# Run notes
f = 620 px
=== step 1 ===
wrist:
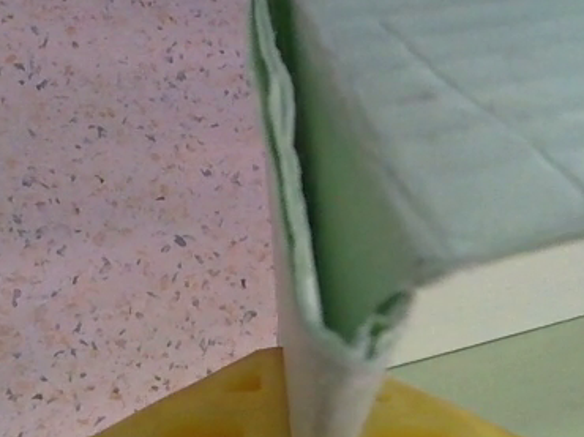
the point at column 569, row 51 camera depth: 5.6 centimetres.
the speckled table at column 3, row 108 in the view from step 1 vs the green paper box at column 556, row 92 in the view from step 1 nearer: The green paper box.
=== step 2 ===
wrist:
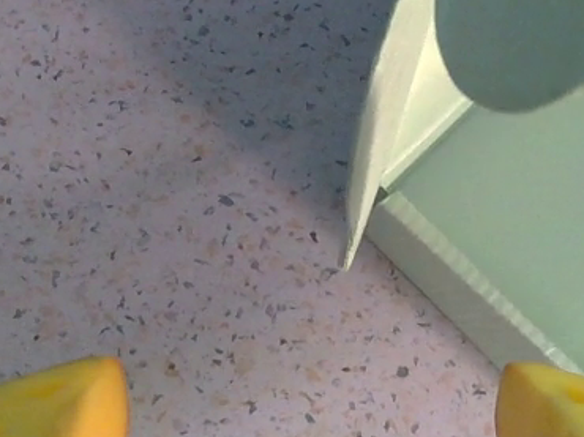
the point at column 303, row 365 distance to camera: 18.5 centimetres.
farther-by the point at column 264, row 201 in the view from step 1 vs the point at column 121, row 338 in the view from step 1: 3.6 centimetres.
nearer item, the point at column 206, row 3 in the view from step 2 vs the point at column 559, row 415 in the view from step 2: The point at column 559, row 415 in the view from step 2.
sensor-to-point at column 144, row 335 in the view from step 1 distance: 20.2 centimetres.
